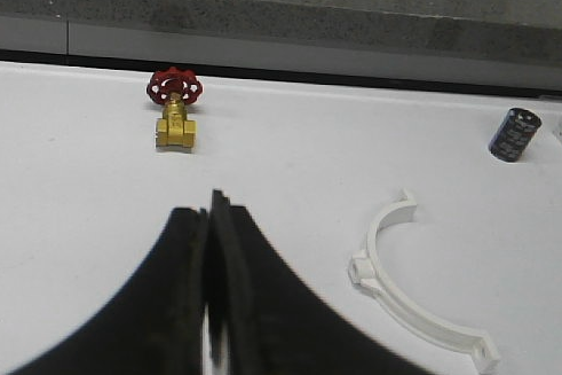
Measured along its longest side, the dark cylinder at <520, 125> is about 5 centimetres.
Relative to the camera, the dark cylinder at <520, 125> sits at a depth of 52 centimetres.
